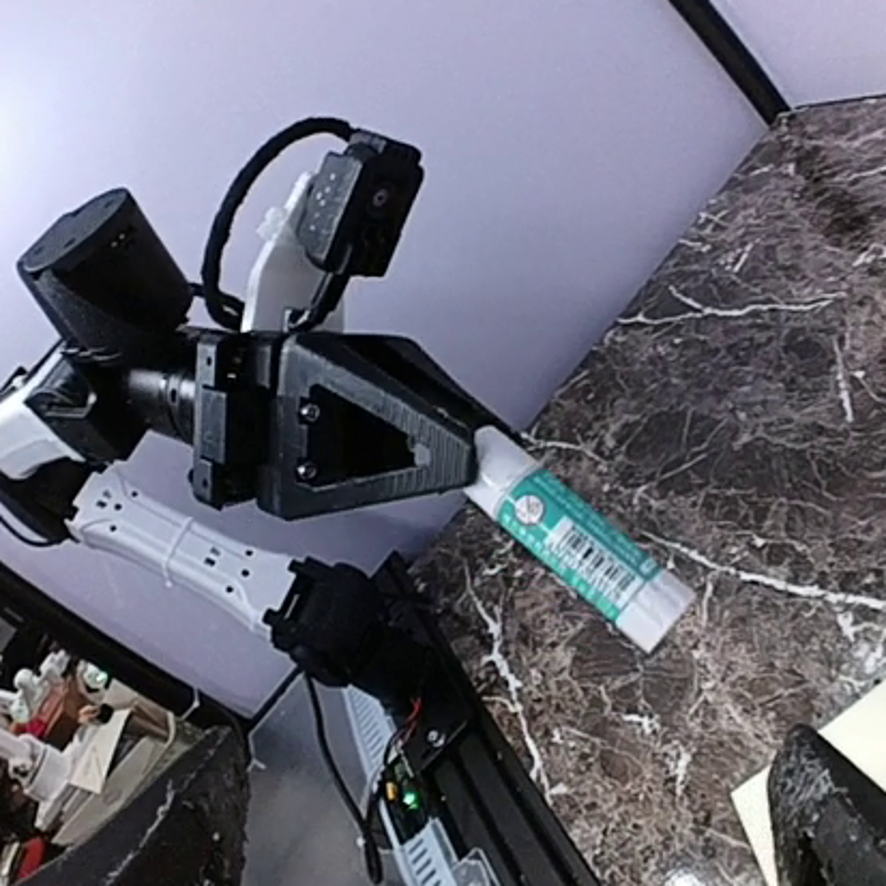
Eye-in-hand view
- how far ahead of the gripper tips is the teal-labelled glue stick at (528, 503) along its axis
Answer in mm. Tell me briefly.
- The teal-labelled glue stick at (528, 503) is 126 mm ahead.
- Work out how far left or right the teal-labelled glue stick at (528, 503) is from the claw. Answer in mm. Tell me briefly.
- From here, 6 mm right.
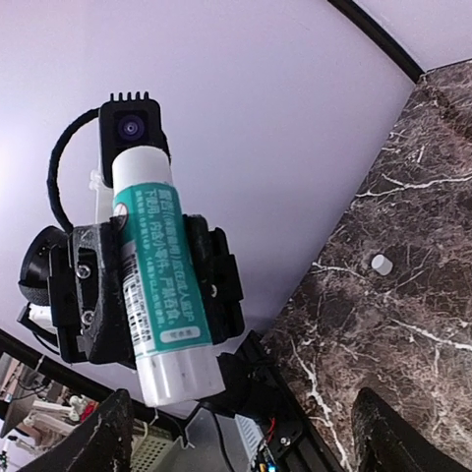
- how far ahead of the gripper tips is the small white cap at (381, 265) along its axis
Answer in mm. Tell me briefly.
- The small white cap at (381, 265) is 329 mm ahead.
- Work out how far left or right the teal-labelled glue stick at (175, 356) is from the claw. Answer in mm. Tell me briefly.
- From here, 18 mm left.
